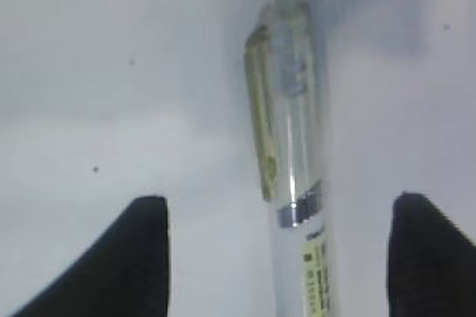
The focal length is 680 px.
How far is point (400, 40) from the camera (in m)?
0.152
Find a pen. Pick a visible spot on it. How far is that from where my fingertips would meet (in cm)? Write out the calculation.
Where the fingertips would meet: pixel (279, 243), depth ~ 12.0 cm
Pen: pixel (280, 49), depth ~ 14.6 cm
Ahead = object depth - fingertip depth = 14.6 - 12.0 = 2.6 cm
Right of the fingertips ~ 0.1 cm
Down from the fingertips ~ -3.5 cm
Straight-line distance = sqrt(ahead**2 + right**2 + down**2) = sqrt(2.6**2 + 0.1**2 + (-3.5)**2) = 4.4 cm
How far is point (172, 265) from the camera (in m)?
0.175
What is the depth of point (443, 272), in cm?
9.0
